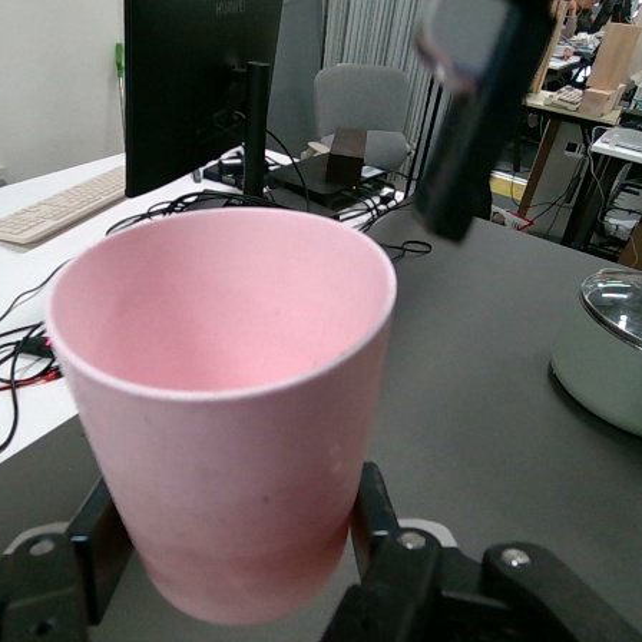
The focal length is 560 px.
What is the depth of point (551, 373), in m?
0.829
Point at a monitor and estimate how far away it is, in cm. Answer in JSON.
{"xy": [199, 29], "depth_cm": 88.0}
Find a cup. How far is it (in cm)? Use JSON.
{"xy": [219, 334], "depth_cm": 15.6}
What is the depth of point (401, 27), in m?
2.247
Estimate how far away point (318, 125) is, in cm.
223.2
